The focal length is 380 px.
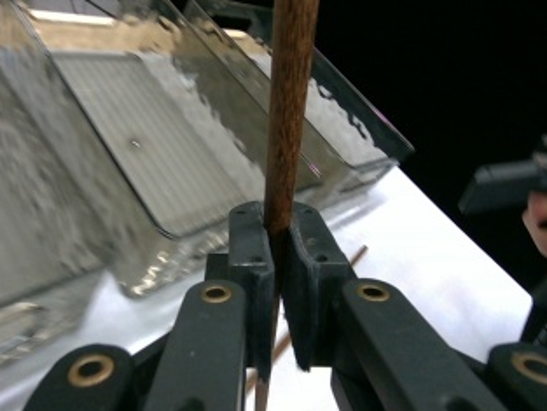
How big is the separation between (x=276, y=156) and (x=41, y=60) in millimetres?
224

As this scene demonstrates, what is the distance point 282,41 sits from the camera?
0.069 meters

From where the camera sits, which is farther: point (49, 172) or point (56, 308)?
point (49, 172)

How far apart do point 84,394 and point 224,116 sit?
1.059 feet

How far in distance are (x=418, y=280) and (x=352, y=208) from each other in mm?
104

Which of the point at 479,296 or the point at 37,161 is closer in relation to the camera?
the point at 37,161

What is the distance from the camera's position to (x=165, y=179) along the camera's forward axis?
0.315 m

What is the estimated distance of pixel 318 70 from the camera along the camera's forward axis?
49.1cm

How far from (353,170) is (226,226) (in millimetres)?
154

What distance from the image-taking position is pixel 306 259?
0.256 ft

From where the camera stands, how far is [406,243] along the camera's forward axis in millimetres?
454

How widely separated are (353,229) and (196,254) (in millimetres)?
226

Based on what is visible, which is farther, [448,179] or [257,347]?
[448,179]

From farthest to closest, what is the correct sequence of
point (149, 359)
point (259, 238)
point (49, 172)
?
point (49, 172) → point (259, 238) → point (149, 359)

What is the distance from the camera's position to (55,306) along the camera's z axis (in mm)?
160

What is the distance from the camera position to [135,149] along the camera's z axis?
31.8 centimetres

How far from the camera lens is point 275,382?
0.256 meters

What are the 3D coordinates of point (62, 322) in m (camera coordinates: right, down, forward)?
(-0.108, 0.060, 0.184)

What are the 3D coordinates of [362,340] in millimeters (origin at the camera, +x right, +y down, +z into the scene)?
(14, 21, 60)

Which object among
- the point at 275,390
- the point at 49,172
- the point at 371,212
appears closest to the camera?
the point at 49,172

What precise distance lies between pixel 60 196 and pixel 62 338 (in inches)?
3.15

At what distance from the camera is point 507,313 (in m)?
0.473

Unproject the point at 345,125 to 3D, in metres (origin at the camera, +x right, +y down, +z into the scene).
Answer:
(0.089, -0.101, 0.486)
